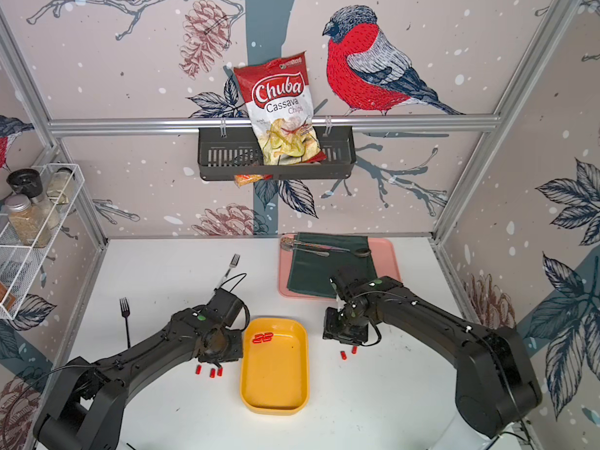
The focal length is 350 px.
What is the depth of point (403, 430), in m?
0.826
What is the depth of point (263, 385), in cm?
88.8
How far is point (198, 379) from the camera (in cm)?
91.5
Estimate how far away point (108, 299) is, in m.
1.075
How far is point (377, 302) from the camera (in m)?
0.643
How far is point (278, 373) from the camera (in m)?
0.911
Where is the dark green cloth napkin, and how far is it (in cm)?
(320, 276), 111.9 cm
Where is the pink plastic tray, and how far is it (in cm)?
(384, 252), 117.9 cm
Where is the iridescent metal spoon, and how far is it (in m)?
(290, 245), 1.202 m
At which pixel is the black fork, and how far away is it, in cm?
(124, 302), 105.1 cm
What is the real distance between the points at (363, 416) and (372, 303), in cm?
35.7
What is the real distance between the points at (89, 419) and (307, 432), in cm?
54.7
